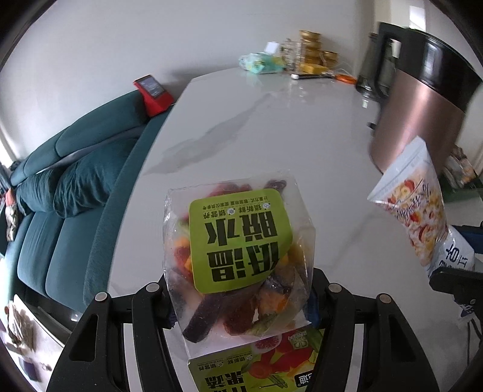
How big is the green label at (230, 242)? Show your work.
Actual size: about 3.8 cm
Opposite edges: (191, 248), (291, 233)
Apparent size = sqrt((291 - 191)^2 + (248 - 233)^2) = 101 px
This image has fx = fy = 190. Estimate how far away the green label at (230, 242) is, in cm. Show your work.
Distance = focal length * actual size / apparent size = 190 * 3.8 / 101 = 7.1 cm
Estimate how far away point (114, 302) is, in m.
0.06
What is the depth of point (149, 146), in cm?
53.2
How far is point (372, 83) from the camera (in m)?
0.21
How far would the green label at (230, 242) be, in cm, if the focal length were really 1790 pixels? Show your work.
Distance = focal length * actual size / apparent size = 1790 * 3.8 / 101 = 67.3 cm
